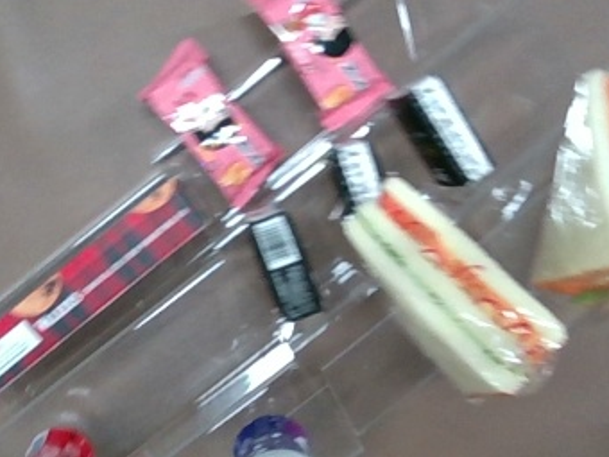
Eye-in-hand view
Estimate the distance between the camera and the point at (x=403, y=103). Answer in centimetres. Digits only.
47.4
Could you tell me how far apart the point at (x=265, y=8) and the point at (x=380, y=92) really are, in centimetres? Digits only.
10.7
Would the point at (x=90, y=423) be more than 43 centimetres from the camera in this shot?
Yes.
